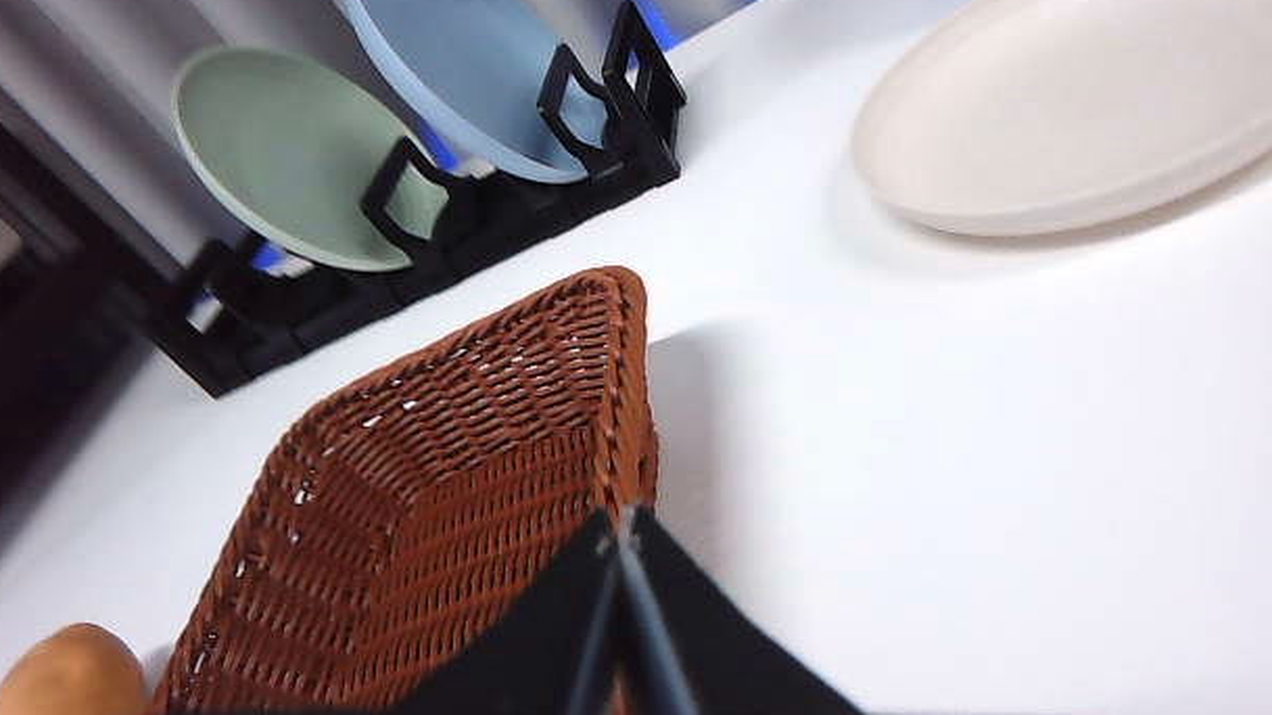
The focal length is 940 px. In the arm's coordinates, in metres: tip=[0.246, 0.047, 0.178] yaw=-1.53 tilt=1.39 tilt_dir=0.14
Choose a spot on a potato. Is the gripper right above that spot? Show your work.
Potato: pixel (51, 709)
Spot straight below the gripper: below the image
Gap right in the image ~ -0.320 m
Gap up in the image ~ 0.157 m
Image right, in the arm's axes = (cos(yaw), sin(yaw)) = (cos(-1.53), sin(-1.53)) = (0.041, -0.999)
Image up, in the arm's axes = (-sin(yaw), cos(yaw)) = (0.999, 0.041)
Move = gap right * image right + gap up * image up = -0.320 * (0.041, -0.999) + 0.157 * (0.999, 0.041) = (0.144, 0.326) m
New position = tip + move = (0.246, 0.047) + (0.144, 0.326) = (0.390, 0.373) m
Length of the move = sqrt(0.144**2 + 0.326**2) = 0.356 m
Lined up (within 0.02 m)? 0.356 >= 0.02, so no
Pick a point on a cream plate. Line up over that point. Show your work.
Cream plate: pixel (1087, 70)
Spot straight below the gripper: below the image
Gap right in the image ~ 0.168 m
Gap up in the image ~ 0.335 m
Image right, in the arm's axes = (cos(yaw), sin(yaw)) = (cos(-1.53), sin(-1.53)) = (0.041, -0.999)
Image up, in the arm's axes = (-sin(yaw), cos(yaw)) = (0.999, 0.041)
Move = gap right * image right + gap up * image up = 0.168 * (0.041, -0.999) + 0.335 * (0.999, 0.041) = (0.342, -0.154) m
New position = tip + move = (0.246, 0.047) + (0.342, -0.154) = (0.588, -0.107) m
Length of the move = sqrt(0.342**2 + (-0.154)**2) = 0.375 m
Already lined up (within 0.02 m)? 0.375 >= 0.02, so no
